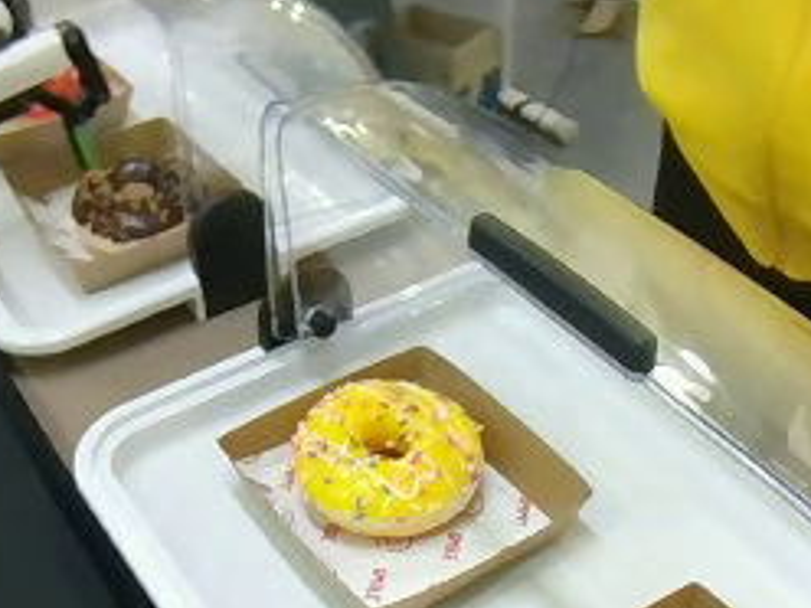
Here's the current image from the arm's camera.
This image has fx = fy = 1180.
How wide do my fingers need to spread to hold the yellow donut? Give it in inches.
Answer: 3.5 inches
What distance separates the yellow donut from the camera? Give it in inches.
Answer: 22.9 inches
